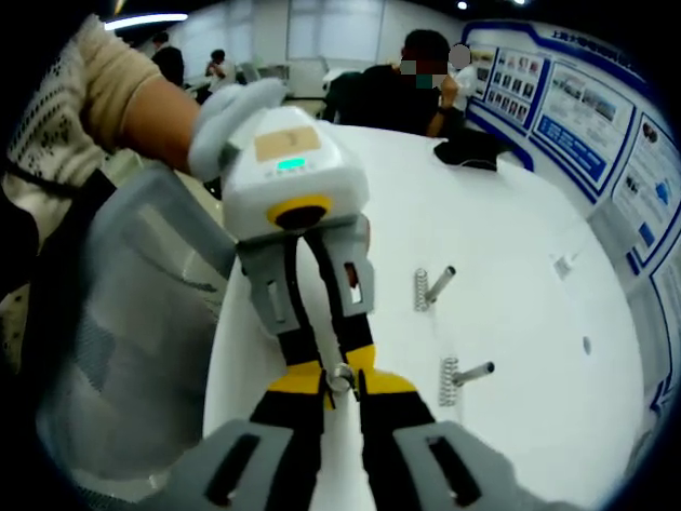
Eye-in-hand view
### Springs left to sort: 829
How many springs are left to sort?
There are 829 springs left to sort.

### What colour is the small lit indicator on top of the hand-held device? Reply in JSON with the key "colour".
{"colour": "green"}

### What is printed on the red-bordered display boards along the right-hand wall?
The borders are blue, not red; they show text and pictures.

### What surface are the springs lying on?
A white tabletop

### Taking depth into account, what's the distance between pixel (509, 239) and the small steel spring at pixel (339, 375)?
approximately 40.5 cm

